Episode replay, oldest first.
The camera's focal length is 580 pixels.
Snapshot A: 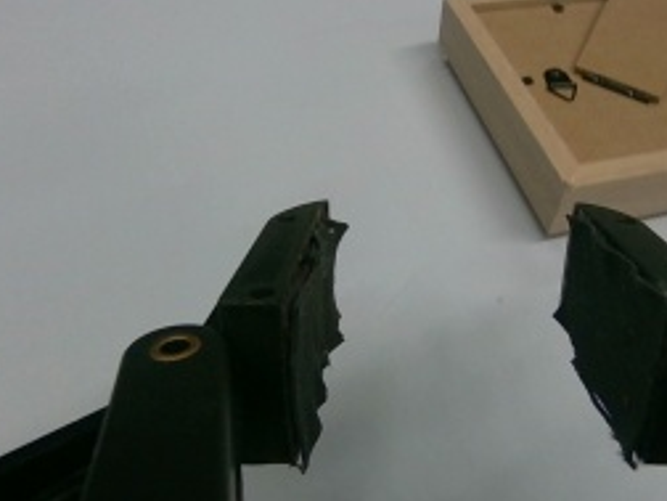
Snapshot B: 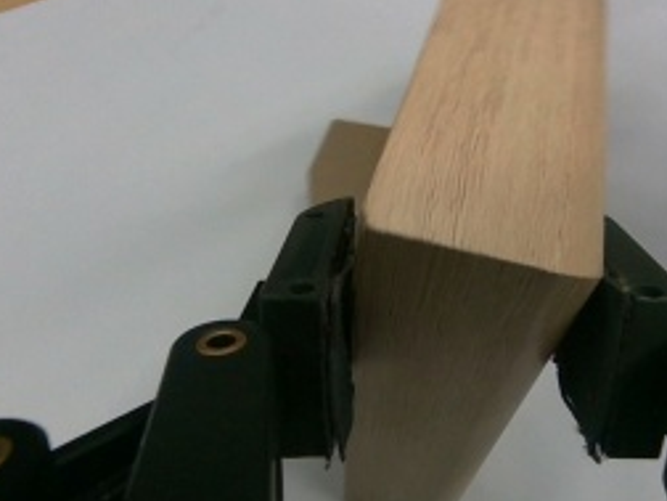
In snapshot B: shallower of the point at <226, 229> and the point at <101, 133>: the point at <226, 229>
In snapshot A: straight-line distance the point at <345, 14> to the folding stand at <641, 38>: 14.5 cm
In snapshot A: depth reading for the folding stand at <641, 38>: 22.3 cm
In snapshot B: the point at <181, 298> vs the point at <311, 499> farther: the point at <181, 298>
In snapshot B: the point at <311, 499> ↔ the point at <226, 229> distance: 10.4 cm
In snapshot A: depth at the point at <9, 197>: 22.1 cm
